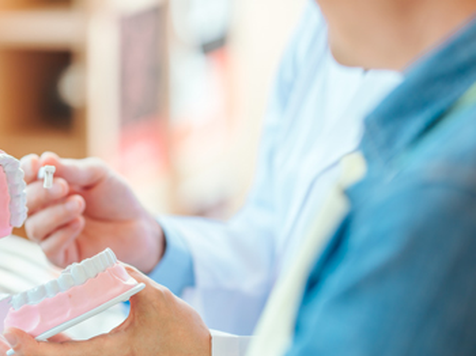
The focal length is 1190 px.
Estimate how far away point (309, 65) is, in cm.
125.7
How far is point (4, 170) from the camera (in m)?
0.92
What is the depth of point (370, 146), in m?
0.76
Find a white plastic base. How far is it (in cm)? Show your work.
Location: (87, 314)
Edges: (7, 353), (144, 286)
Size in the image = √((144 - 7)² + (353 - 286)²) = 153 px
Real size ≈ 11.0 cm
Depth = focal length · real size / size in the image = 1190 · 11.0 / 153 = 85.6 cm
